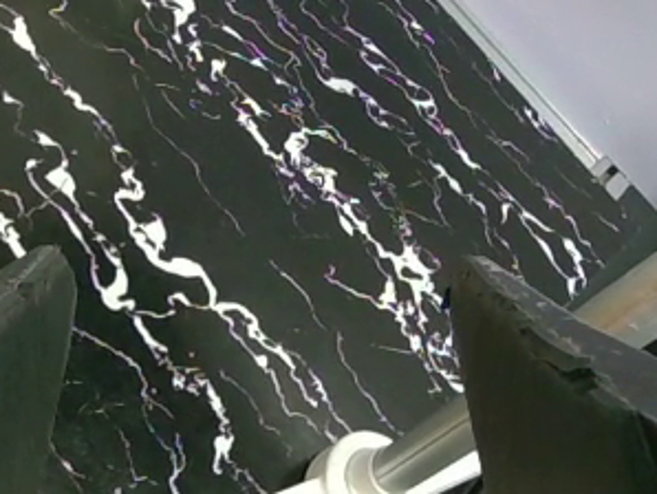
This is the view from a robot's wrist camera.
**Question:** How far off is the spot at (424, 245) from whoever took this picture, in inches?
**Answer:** 24.1 in.

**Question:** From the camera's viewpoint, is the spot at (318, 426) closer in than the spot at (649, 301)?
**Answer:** No.

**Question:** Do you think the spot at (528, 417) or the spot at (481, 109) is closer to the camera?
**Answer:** The spot at (528, 417).

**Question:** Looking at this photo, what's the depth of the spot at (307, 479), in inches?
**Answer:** 18.5 in.

